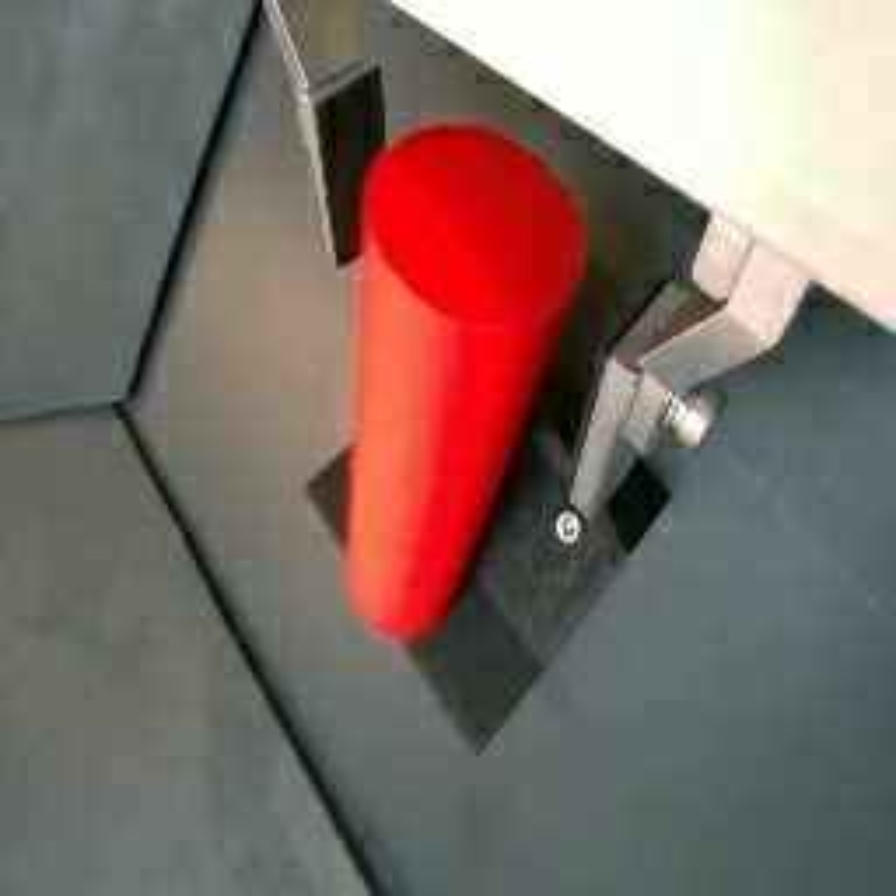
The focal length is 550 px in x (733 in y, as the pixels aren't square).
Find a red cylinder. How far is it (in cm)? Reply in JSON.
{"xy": [474, 253], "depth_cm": 11.6}
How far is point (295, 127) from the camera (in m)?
0.293
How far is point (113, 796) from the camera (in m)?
0.307
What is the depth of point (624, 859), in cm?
23.0
